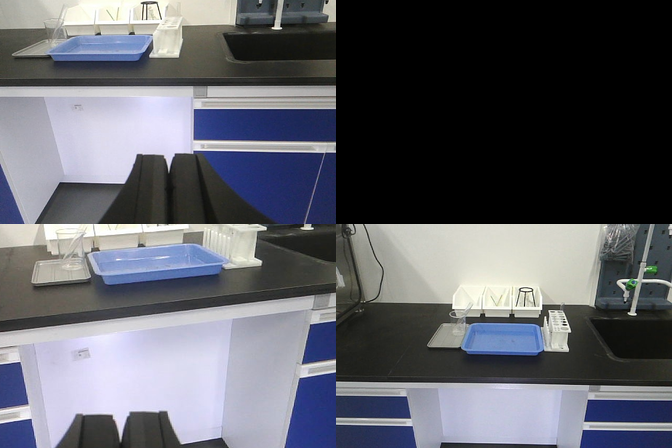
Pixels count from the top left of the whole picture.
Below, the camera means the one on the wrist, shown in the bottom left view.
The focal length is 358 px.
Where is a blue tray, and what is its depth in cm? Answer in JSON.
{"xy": [157, 260], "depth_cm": 103.7}
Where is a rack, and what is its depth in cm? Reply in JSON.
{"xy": [237, 242], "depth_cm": 91.7}
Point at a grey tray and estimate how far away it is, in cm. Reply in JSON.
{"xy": [45, 275], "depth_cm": 94.0}
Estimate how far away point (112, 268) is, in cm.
99.5
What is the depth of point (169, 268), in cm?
83.4
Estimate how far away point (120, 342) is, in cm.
115.7
